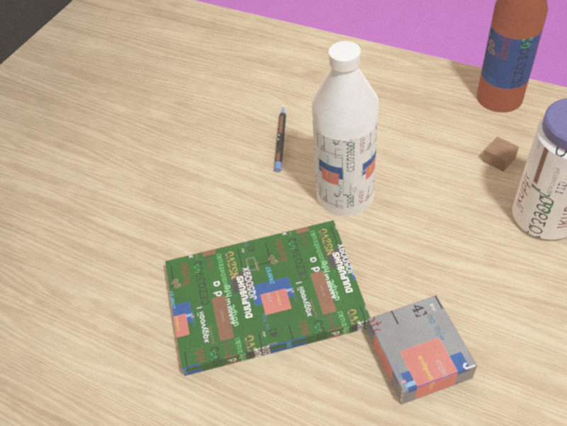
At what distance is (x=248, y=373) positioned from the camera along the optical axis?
646mm

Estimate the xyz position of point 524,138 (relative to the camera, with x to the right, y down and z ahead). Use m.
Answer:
(0.302, -0.093, 0.814)

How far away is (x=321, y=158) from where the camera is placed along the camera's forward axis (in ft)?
2.301

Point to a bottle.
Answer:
(345,134)

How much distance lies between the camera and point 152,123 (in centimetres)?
88.4

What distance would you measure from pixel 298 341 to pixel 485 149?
1.093 ft

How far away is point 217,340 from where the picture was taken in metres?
0.653

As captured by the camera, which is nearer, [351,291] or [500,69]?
[351,291]

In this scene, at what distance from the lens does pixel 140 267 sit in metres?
0.737

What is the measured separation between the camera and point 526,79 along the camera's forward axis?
31.91 inches

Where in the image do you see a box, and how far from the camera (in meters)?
[420, 349], 0.615 meters

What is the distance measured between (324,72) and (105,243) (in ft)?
1.284

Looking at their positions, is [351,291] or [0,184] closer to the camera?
[351,291]

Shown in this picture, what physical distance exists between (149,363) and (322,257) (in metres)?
0.213

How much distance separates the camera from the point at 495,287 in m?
0.685

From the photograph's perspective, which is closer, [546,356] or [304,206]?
[546,356]

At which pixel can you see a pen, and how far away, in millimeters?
(280, 140), 831 millimeters

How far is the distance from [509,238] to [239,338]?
12.53 inches

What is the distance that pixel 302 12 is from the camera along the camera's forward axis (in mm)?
2054

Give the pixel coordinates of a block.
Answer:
[500, 153]

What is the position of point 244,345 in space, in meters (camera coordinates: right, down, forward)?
(-0.039, 0.132, 0.648)
